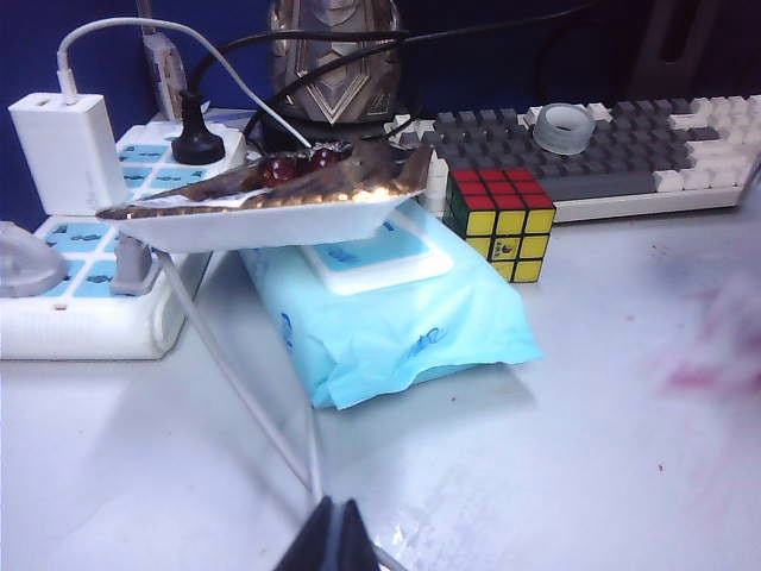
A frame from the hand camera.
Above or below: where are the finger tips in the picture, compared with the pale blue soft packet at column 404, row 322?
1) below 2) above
1
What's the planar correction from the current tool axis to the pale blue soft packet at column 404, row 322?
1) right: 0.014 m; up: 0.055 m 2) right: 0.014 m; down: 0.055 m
2
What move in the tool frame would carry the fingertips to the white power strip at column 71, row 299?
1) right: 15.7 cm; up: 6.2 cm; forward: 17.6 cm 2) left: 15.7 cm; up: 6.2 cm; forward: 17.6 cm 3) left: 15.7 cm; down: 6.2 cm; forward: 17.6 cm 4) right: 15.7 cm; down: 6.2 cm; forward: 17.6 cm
3
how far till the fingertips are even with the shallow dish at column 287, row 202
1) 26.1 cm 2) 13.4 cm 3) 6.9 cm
2
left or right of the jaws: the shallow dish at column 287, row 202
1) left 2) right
1
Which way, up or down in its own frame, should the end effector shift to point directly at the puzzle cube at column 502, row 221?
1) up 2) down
2
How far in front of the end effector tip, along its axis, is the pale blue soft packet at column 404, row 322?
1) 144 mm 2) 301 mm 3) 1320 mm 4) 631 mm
1
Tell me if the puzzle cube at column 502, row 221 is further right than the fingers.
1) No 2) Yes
2
